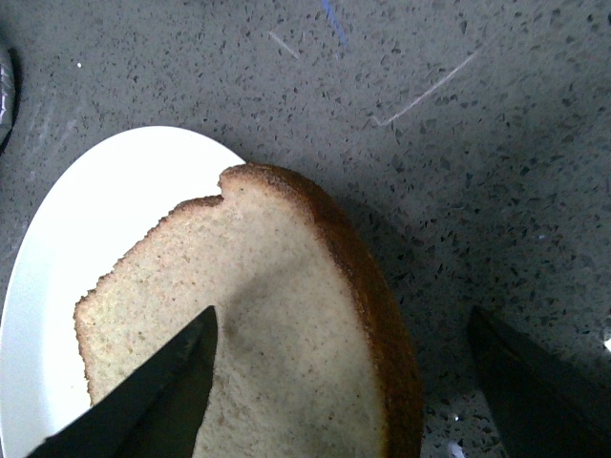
Question: How far does the bread at pixel 278,325 lie from the point of view of this shot (m)? Just the number.
Answer: 0.093

Question: When you look at this picture and think about how far things are from the camera, which would you say is nearer, the surface at 213,214 or the surface at 67,174?
Answer: surface at 213,214

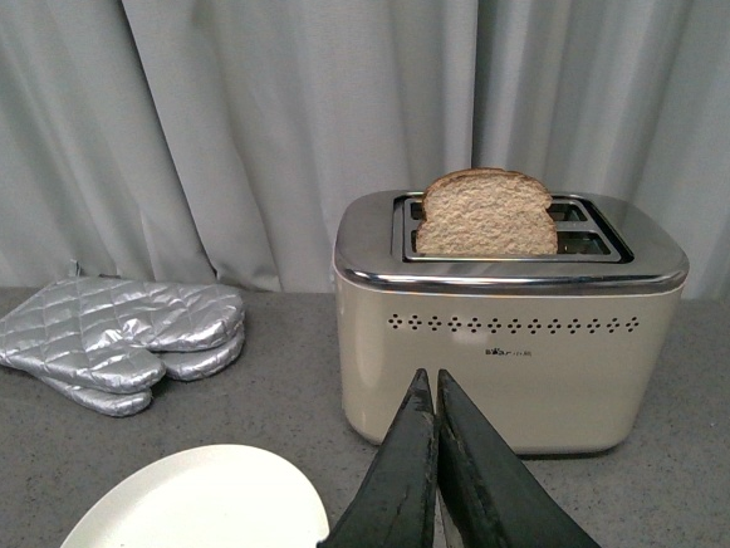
Question: How far does the beige toaster at pixel 509,327 lie from the point of view of this shot (m)? Just the number.
Answer: 0.335

Question: When you look at this picture and think about how far things are from the camera, which would you say is nearer, the surface at 719,356 or the surface at 329,526?
Answer: surface at 329,526

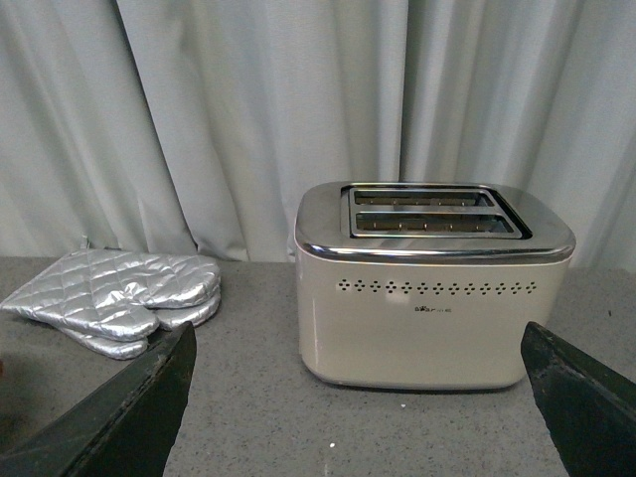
Question: How far does the toaster at pixel 432,299 lie from the point of view of this shot (m)? Just the number.
Answer: 0.342

Question: When you look at this picture and think about how far things are from the camera, which would you say is nearer, the surface at 378,237 or the surface at 612,207?
Answer: surface at 378,237

